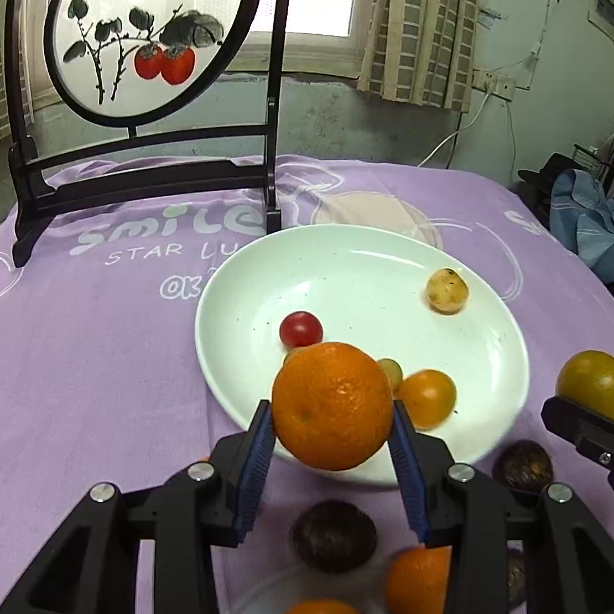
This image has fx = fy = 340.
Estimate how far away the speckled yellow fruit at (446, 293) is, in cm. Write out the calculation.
True span ≈ 4.0 cm
Opposite edges: (432, 275), (460, 311)
Span in the image = √((460 − 432)² + (311 − 275)²) = 46 px
Depth = focal length × true span ÷ span in the image = 340 × 4.0 ÷ 46 = 29.6 cm
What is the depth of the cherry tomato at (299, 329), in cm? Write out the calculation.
True span ≈ 2.9 cm
Opposite edges: (279, 335), (320, 323)
Span in the image = √((320 − 279)² + (335 − 323)²) = 43 px
Depth = focal length × true span ÷ span in the image = 340 × 2.9 ÷ 43 = 22.9 cm
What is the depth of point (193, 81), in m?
0.261
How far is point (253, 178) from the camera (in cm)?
38.7
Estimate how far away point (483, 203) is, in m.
0.470
